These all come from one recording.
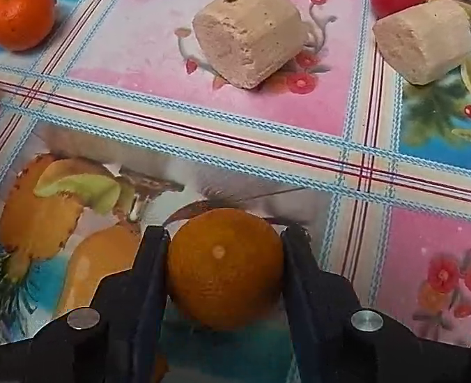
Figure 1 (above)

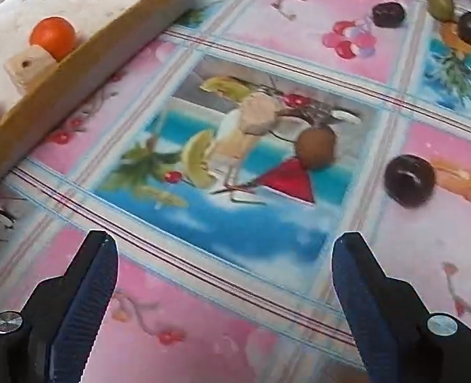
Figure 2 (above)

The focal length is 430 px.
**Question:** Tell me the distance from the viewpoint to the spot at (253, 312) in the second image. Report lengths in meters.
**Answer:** approx. 0.190 meters

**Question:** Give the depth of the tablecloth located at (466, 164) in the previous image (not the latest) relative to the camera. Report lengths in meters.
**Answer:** approx. 0.153 meters

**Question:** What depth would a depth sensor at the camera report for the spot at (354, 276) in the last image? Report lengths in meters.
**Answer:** approx. 0.103 meters

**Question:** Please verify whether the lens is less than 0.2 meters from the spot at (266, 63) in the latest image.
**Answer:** no

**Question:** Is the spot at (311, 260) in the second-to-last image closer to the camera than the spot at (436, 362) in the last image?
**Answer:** no

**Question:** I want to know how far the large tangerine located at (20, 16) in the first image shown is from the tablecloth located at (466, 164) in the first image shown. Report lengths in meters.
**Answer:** approx. 0.203 meters

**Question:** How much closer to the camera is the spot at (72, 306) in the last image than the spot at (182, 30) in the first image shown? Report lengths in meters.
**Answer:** 0.103 meters

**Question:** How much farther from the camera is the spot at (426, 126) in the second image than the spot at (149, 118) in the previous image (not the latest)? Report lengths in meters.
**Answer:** 0.078 meters

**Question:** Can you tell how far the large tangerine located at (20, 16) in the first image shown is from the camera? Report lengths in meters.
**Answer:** approx. 0.165 meters

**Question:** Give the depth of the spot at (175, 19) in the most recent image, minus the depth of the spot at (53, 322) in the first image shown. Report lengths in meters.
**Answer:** 0.232 meters

